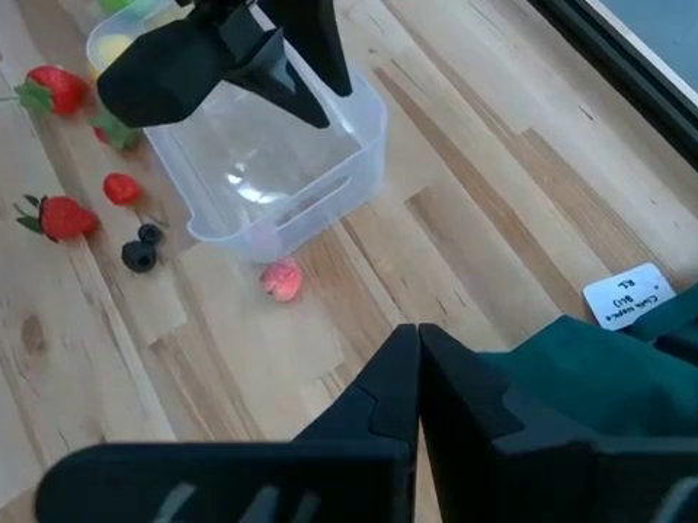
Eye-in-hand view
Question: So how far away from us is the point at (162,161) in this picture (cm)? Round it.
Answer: ~36 cm

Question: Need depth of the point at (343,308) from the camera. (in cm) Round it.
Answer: ~34 cm

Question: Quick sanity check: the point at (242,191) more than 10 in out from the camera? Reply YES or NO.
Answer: YES

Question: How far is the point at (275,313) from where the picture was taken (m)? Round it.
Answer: ~0.35 m

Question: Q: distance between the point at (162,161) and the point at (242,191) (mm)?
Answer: ~62 mm

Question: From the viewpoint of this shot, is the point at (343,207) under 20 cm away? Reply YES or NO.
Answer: NO

